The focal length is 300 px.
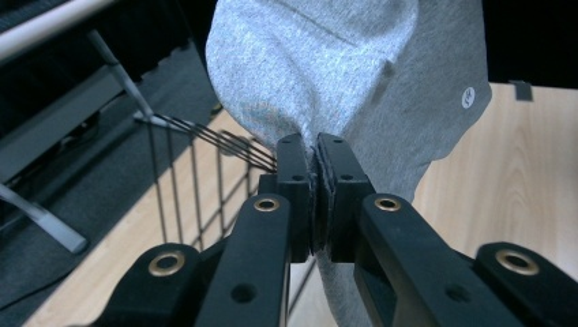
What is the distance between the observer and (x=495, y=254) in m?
0.060

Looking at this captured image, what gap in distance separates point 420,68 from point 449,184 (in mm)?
239

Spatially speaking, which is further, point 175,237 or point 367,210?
point 175,237

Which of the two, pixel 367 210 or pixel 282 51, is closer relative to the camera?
pixel 367 210

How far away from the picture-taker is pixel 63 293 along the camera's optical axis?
0.379 meters

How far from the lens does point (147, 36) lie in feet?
7.200

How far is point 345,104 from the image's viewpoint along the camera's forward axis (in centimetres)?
14.6

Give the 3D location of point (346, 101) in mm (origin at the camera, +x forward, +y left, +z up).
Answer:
(147, -29, 31)

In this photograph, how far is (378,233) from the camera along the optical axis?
6.6 cm

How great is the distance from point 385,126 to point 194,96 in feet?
6.276

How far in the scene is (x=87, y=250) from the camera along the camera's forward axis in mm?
1252

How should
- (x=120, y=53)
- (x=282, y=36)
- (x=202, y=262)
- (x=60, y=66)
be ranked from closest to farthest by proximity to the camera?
(x=202, y=262) < (x=282, y=36) < (x=60, y=66) < (x=120, y=53)

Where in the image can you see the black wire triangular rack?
(198,177)

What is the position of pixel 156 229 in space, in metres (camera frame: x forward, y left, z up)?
(0.420, 0.189, -0.094)

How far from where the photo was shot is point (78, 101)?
1.475m

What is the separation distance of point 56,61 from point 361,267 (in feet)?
6.860

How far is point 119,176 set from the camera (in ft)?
5.042

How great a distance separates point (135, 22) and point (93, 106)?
0.900 metres
